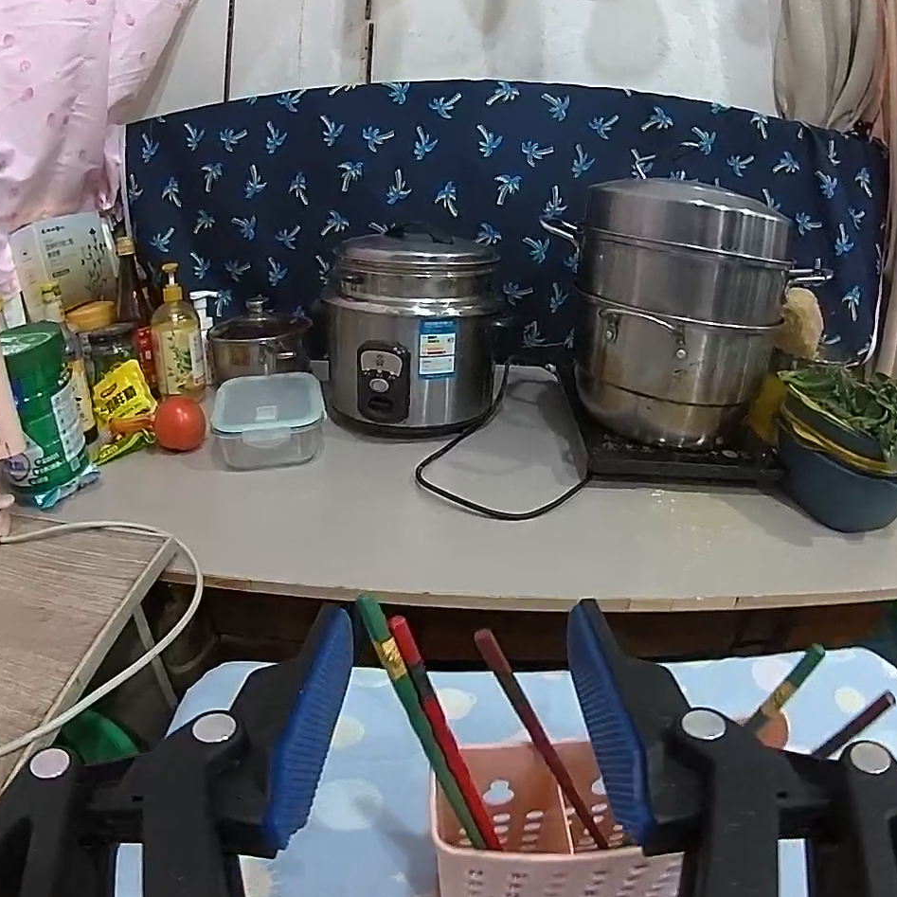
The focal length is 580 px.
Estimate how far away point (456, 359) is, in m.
0.76
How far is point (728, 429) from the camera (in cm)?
71.4
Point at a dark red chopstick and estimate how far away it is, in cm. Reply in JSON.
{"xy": [542, 744], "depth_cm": 25.2}
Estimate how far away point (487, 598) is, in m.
0.52
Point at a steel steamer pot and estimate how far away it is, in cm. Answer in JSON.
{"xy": [684, 313], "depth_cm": 61.9}
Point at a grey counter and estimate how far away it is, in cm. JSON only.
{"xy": [504, 530], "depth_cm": 62.0}
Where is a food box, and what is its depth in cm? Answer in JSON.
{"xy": [267, 421], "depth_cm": 68.9}
